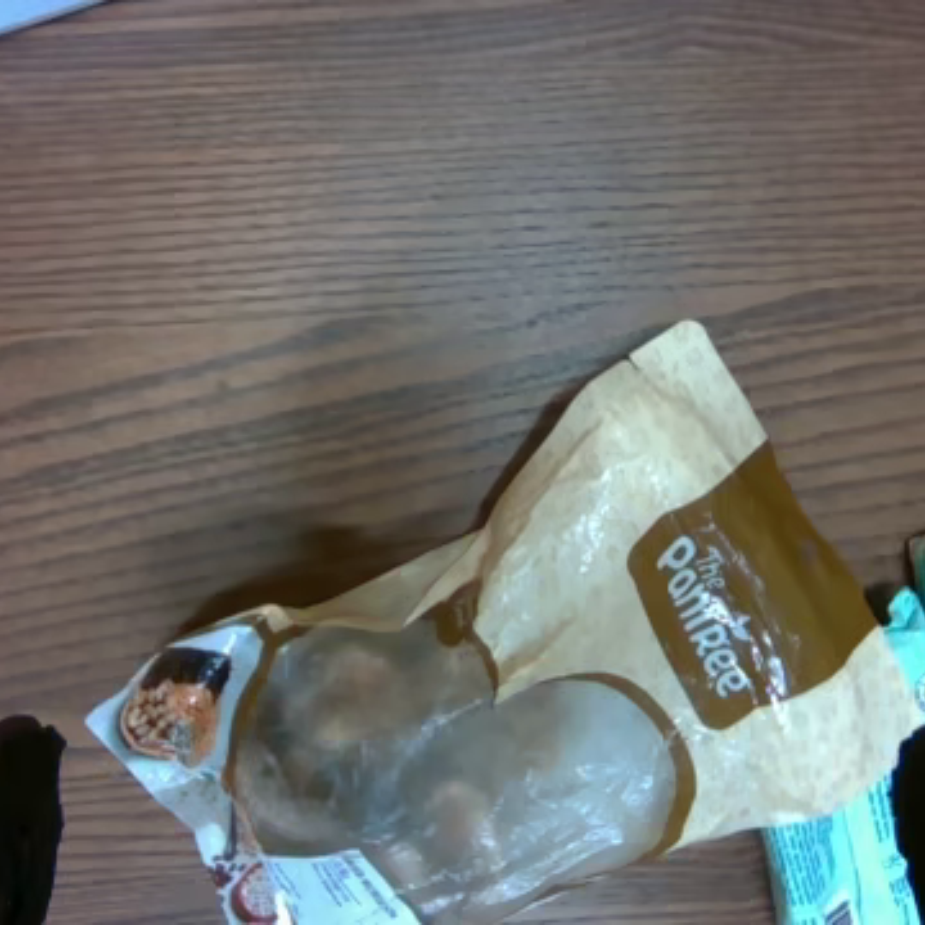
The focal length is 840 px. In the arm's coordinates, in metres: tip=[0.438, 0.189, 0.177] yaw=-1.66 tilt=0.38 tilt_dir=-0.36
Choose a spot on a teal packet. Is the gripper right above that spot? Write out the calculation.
Teal packet: at (838, 869)
Going straight down, the gripper lands at: (441, 528)
Offset right in the picture ≈ 0.128 m
Offset up in the picture ≈ -0.109 m
Picture right, in the arm's axes = (cos(yaw), sin(yaw)) = (cos(-1.66), sin(-1.66)) = (-0.089, -0.996)
Picture up, in the arm's axes = (-sin(yaw), cos(yaw)) = (0.996, -0.089)
Move = offset right × picture right + offset up × picture up = 0.128 × (-0.089, -0.996) + (-0.109) × (0.996, -0.089) = (-0.120, -0.118) m
Target = tip + move = (0.438, 0.189) + (-0.120, -0.118) = (0.318, 0.071) m
Length of the move = √((-0.120)² + (-0.118)²) = 0.168 m
Lined up (within 0.02 m)? 0.168 ≥ 0.02, so no
